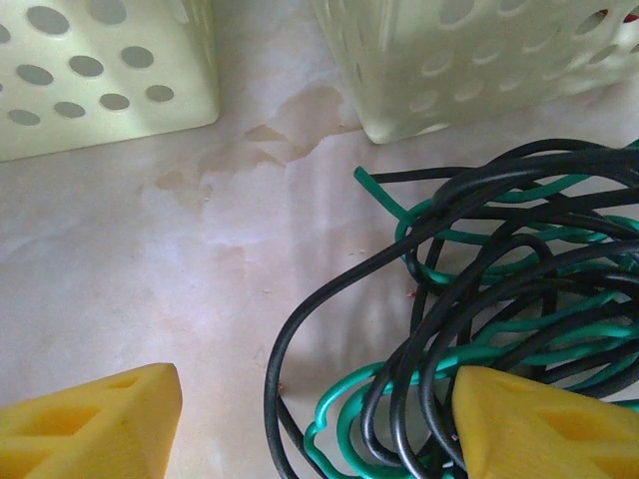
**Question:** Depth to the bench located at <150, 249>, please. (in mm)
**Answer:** 130

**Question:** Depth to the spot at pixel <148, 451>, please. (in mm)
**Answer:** 79

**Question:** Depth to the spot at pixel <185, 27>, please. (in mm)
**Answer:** 103

